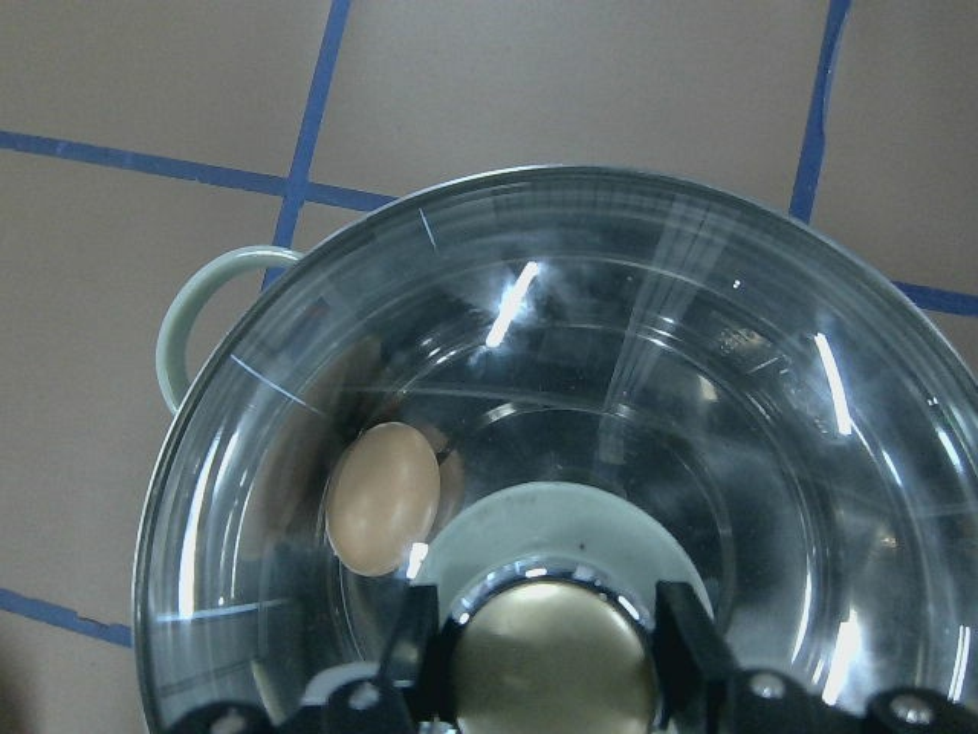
How far to the left or right of where the gripper is pointing is the egg near 385,485?
Answer: Maybe 5cm left.
How much approach distance remains between the fingertips and the egg near 385,485?
Answer: 11cm more.
